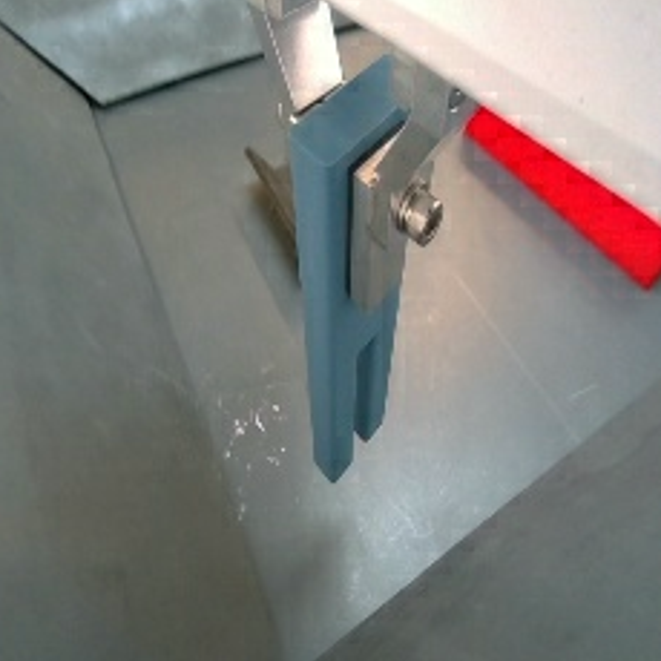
Prompt: Estimate how far pixel (432, 113) lies from pixel (257, 642) in the physical scene.
A: 420 mm B: 242 mm
Response: B

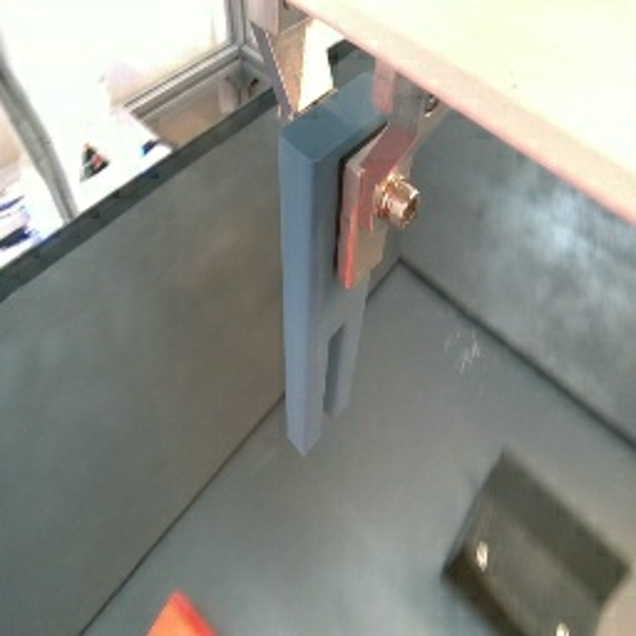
Prompt: Estimate how far pixel (187, 590) lies from pixel (120, 252) in the physical scene.
A: 655 mm B: 396 mm C: 240 mm
Response: C

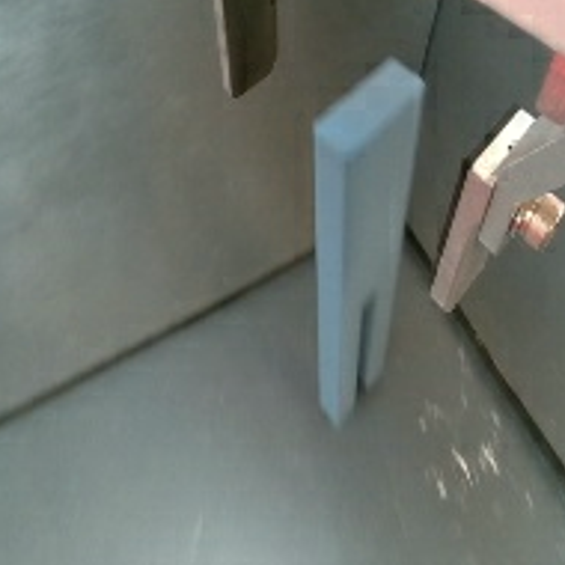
Prompt: Estimate how far pixel (150, 10) lies from pixel (310, 227) in the physical scene.
A: 64 mm B: 618 mm C: 137 mm D: 291 mm
Response: C

